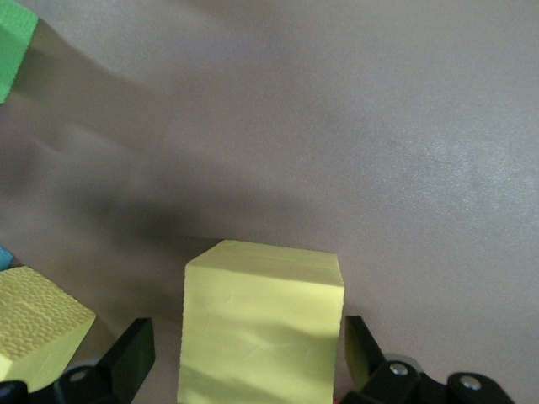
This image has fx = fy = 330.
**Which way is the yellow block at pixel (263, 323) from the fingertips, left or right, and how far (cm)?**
0.7 right

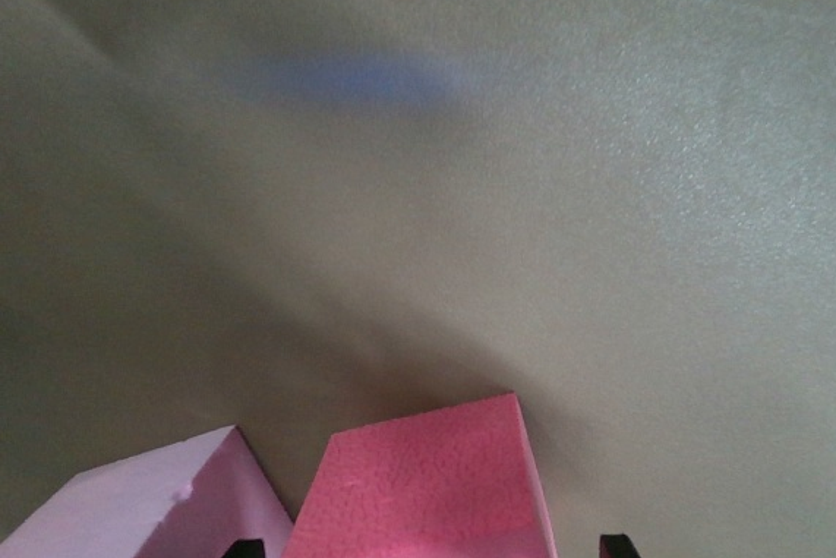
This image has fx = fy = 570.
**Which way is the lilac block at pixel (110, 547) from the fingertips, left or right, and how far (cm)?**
7.4 left

